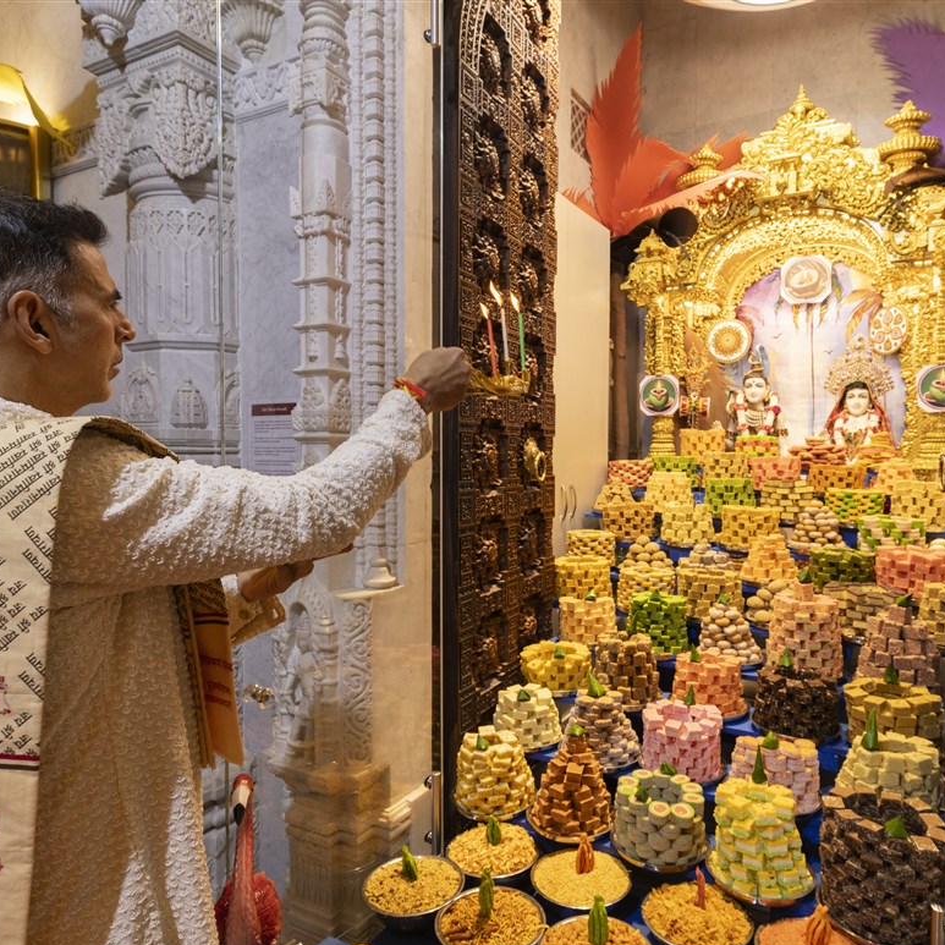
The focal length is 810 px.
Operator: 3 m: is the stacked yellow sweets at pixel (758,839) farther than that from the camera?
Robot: no
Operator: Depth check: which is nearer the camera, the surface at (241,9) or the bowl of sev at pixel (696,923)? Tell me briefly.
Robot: That's the bowl of sev at pixel (696,923).
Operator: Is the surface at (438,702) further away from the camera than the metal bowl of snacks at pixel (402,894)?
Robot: yes
